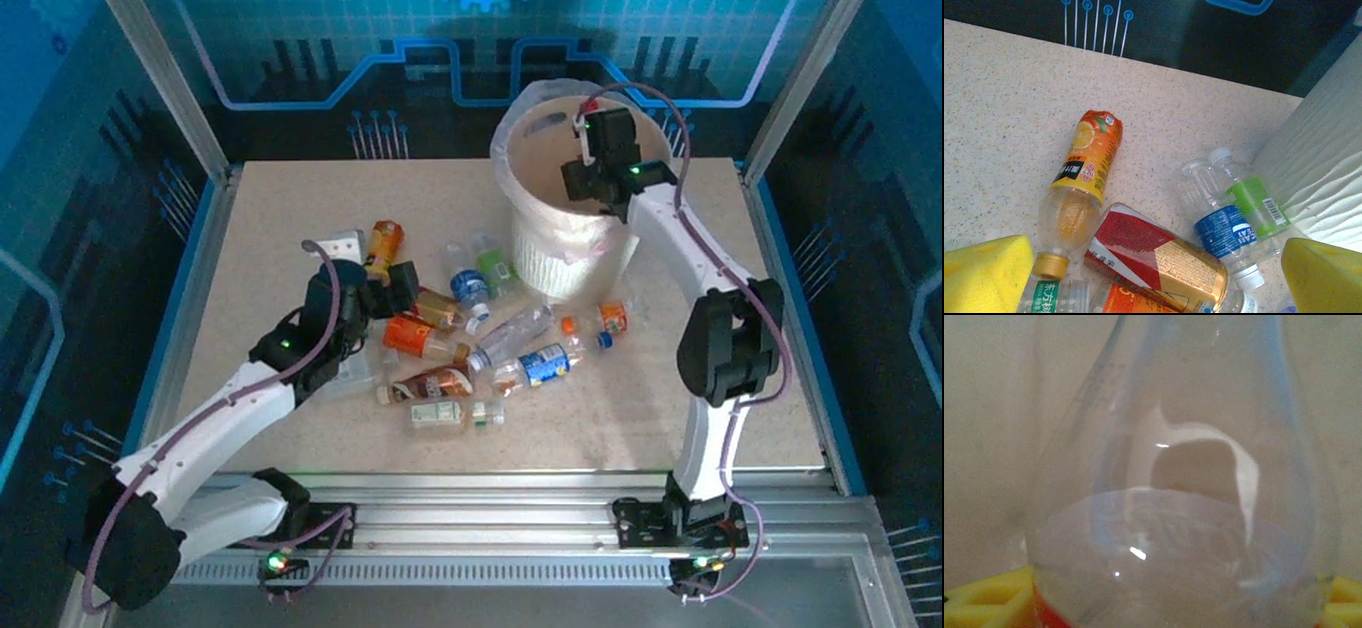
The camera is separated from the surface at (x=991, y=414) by 309mm.
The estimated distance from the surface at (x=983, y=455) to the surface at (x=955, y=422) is 52mm.
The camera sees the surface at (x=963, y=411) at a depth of 303mm.
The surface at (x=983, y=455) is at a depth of 293mm.
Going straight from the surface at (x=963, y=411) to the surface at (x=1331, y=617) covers 379mm.
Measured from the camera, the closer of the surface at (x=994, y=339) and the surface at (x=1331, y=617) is the surface at (x=1331, y=617).
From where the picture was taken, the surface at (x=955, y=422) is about 298mm away.
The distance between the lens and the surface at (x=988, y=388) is 311mm.
